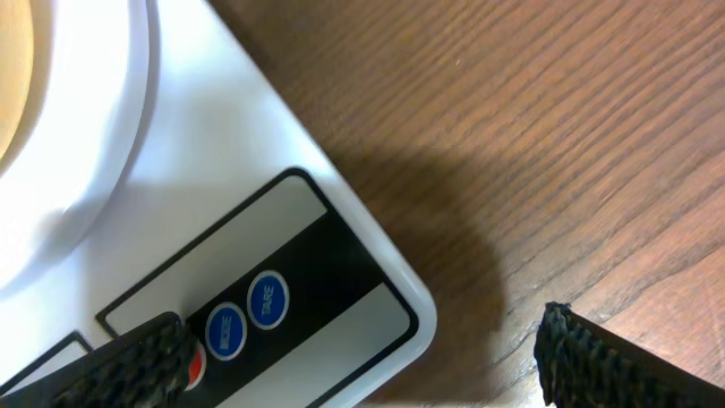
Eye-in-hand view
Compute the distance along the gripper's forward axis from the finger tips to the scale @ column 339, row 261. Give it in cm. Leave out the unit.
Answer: 0.9
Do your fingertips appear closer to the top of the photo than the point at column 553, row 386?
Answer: yes
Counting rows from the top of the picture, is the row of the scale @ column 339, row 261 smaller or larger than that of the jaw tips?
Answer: smaller
